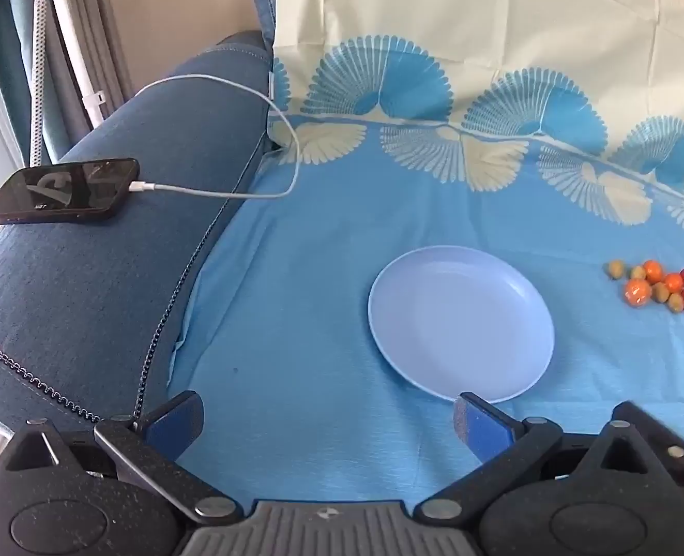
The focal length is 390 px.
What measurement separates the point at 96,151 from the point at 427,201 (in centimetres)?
41.0

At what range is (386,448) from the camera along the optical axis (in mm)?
294

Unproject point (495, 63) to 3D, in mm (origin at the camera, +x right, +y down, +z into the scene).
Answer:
(258, -363, 539)

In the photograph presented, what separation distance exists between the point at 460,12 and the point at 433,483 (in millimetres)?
654

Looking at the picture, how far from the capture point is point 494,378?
1.096ft

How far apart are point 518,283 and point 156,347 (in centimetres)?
37.6

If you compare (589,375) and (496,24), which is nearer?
(589,375)

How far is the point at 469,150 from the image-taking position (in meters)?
0.579

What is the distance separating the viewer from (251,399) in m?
0.322

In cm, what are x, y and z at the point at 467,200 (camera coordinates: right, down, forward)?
(17.4, -10.8, 50.8)

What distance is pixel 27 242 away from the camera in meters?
0.233

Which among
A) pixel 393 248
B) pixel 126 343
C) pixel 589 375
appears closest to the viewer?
pixel 126 343

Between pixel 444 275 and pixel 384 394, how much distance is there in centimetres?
15.8

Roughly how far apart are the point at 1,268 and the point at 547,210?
65.4 centimetres

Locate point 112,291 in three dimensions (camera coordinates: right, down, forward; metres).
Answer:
(-0.178, 0.008, 0.262)

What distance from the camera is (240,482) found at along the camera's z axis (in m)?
0.272

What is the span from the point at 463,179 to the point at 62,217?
0.501 metres

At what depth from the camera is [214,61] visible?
52.5 centimetres

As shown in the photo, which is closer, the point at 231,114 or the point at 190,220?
the point at 190,220

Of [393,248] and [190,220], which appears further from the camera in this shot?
[393,248]

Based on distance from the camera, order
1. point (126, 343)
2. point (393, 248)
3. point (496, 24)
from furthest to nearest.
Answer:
1. point (496, 24)
2. point (393, 248)
3. point (126, 343)

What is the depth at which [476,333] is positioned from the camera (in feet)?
1.214

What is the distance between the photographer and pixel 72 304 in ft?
0.750
